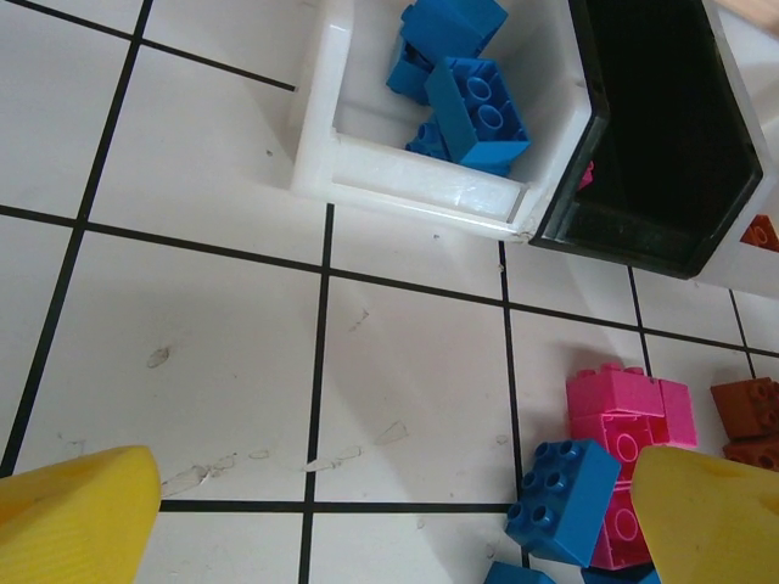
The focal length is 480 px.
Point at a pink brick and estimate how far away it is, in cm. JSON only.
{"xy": [615, 389], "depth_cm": 22.6}
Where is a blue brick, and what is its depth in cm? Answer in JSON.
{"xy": [555, 522], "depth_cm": 19.1}
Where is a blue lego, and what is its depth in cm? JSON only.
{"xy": [442, 29], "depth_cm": 24.2}
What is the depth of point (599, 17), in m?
0.309
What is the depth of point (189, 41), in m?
0.235
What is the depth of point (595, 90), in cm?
21.8
